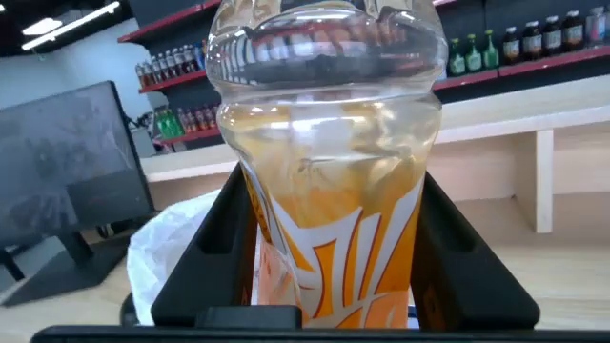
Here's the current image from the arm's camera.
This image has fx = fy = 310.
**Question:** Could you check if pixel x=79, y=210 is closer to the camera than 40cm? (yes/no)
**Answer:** No.

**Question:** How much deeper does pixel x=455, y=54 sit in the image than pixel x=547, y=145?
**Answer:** 128cm.

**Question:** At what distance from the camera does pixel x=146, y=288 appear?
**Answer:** 43cm.

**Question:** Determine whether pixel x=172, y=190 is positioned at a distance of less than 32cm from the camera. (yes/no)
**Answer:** No.

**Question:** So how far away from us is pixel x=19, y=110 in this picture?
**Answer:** 66cm.

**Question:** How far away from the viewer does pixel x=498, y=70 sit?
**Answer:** 158cm.

